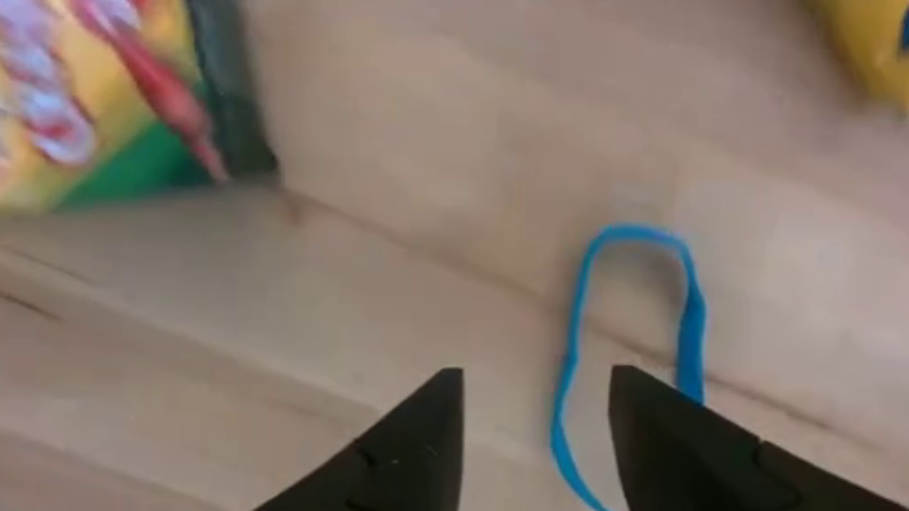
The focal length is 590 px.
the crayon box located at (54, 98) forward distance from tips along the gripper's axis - 2cm.
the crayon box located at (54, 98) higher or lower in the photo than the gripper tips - Higher.
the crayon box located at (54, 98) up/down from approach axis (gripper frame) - Up 5cm.
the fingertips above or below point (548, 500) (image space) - Above.
